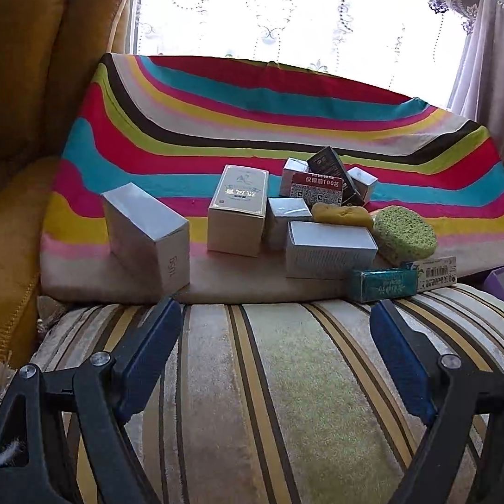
(1) To put the rainbow-striped cloth at (326, 121) where the white upright box at (239, 211) is, should it go right or left in the photo?
Solution: Left.
(2) Keeping the white upright box at (239, 211) where it is, which way must the green sponge at (406, 235) be moved to reach it, right or left?
Solution: Left.
(3) Going by the picture alone, is the yellow sponge at (342, 215) up or down from the striped bolster cushion at (280, 390)? One word.
Solution: Up.
(4) Look at the white upright box at (239, 211): is the teal pack to its left or its right in the photo?
Solution: Right.
(5) Is the width of the flat silver box at (330, 248) under 10 centimeters?
Solution: Yes.
(6) To reach the yellow sponge at (342, 215), which way would the white upright box at (239, 211) need to slide across the image, right or left?
Solution: Right.
